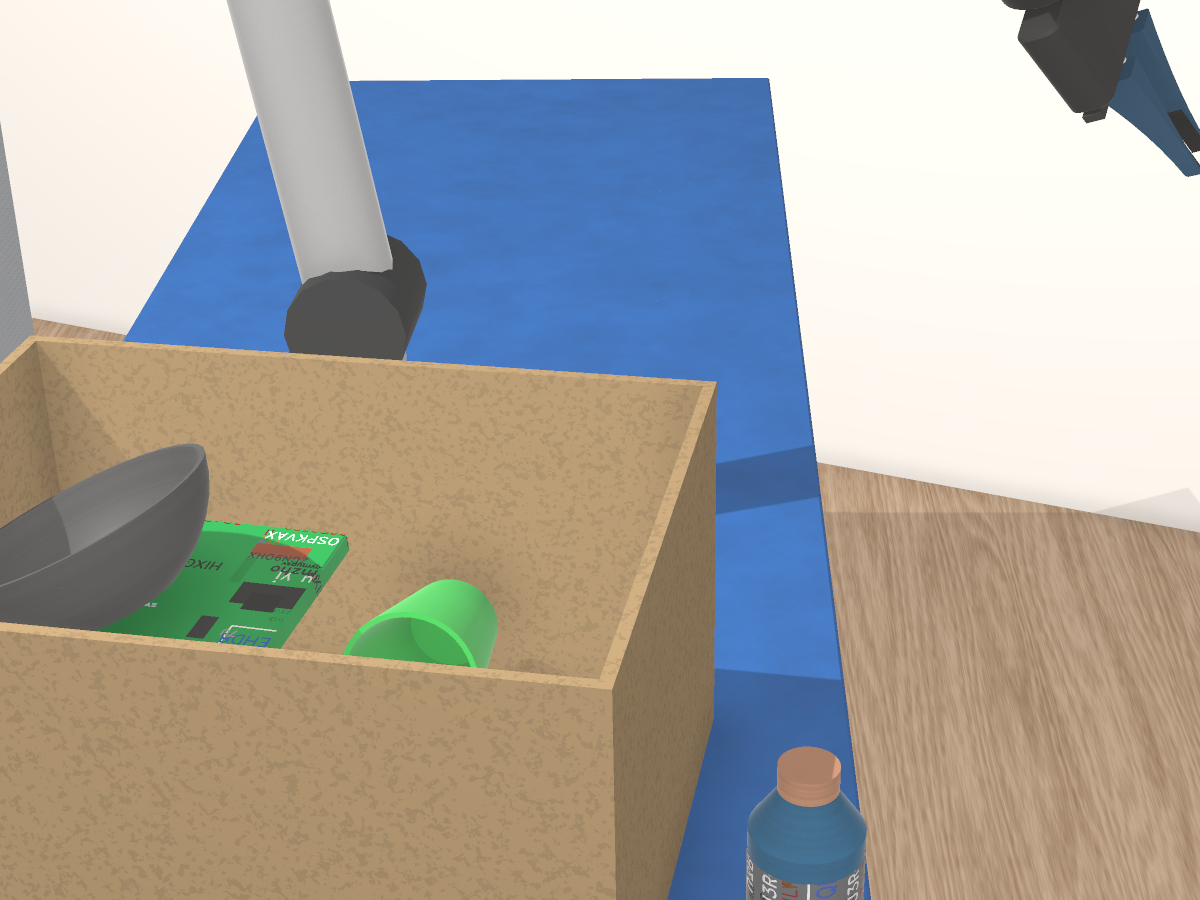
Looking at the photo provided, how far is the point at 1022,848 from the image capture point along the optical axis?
2572mm

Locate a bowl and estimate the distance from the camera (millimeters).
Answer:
(114, 559), 996 millimeters

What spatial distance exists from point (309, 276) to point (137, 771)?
449mm

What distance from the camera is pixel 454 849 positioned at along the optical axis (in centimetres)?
89.9

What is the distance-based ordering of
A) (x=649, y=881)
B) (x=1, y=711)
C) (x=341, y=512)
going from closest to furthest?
(x=1, y=711)
(x=649, y=881)
(x=341, y=512)

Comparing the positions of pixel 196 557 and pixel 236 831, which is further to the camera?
pixel 196 557

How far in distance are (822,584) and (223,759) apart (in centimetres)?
53.9

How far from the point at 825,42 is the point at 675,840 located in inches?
89.93

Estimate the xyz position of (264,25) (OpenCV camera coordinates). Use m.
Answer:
(-0.199, -0.251, 1.205)

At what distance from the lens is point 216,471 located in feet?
3.89

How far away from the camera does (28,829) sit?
0.94 m

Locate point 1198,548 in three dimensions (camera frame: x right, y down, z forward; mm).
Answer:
(948, 156, 3226)

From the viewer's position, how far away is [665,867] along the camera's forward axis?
1044 mm

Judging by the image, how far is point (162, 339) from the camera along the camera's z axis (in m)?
1.71

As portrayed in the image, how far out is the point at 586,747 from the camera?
33.81 inches

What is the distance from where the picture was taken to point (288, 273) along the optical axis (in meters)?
1.83

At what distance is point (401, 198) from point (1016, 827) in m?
1.20

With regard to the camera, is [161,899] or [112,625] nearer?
[161,899]
